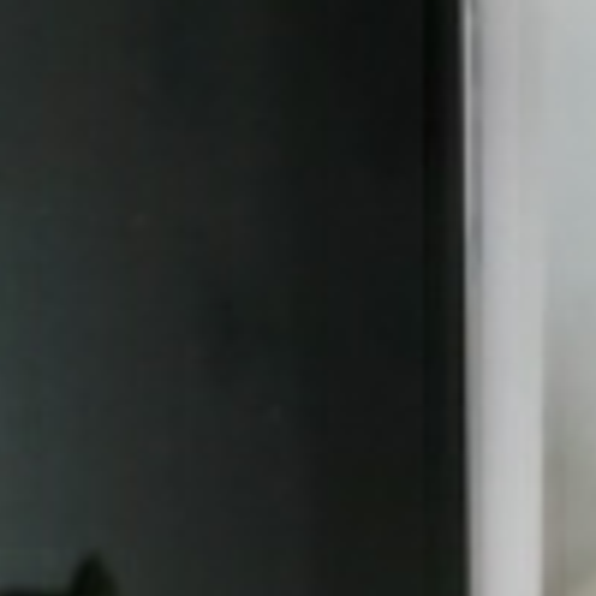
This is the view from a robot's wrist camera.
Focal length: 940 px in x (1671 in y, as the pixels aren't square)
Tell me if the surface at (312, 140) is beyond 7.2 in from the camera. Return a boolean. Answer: False
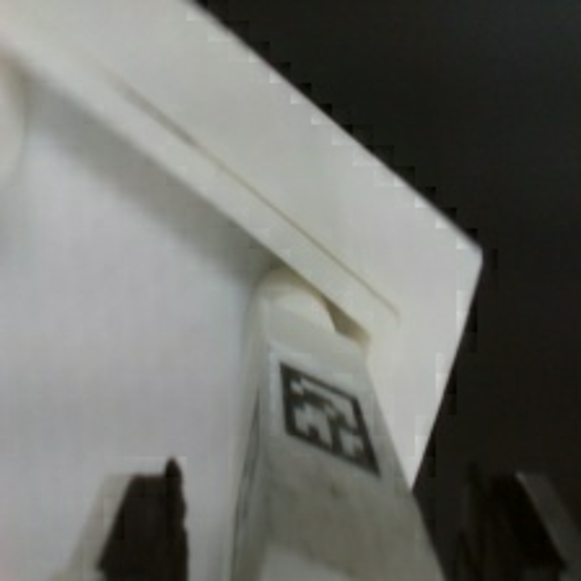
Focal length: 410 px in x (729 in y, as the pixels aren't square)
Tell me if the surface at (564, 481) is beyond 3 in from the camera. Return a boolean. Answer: True
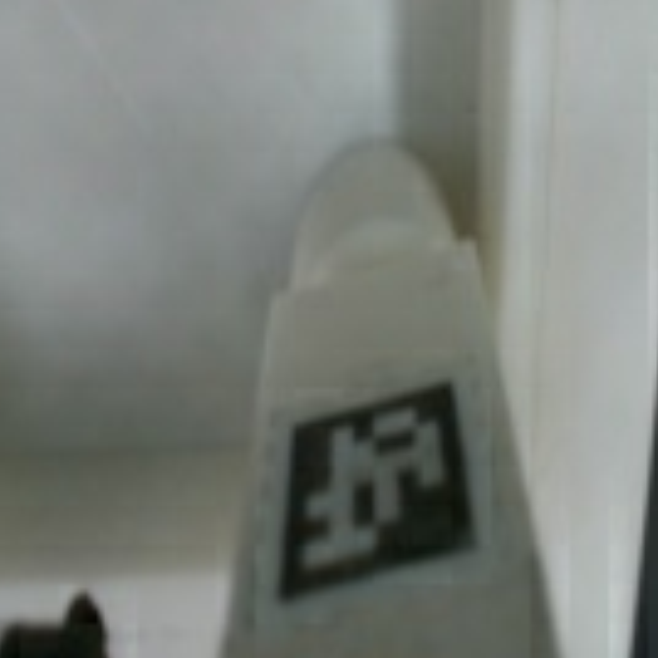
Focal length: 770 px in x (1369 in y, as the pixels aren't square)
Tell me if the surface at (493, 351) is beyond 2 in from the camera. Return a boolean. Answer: True
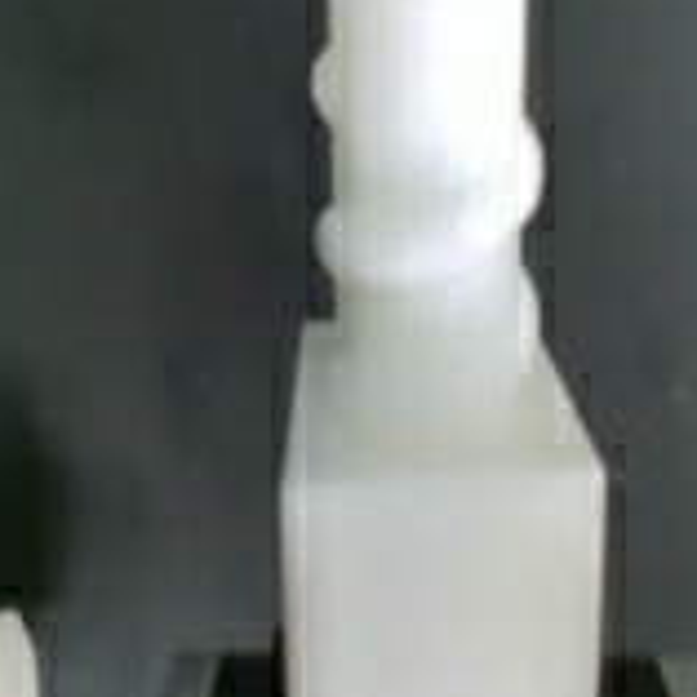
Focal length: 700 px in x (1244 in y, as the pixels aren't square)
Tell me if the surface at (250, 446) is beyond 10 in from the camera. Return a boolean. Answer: False
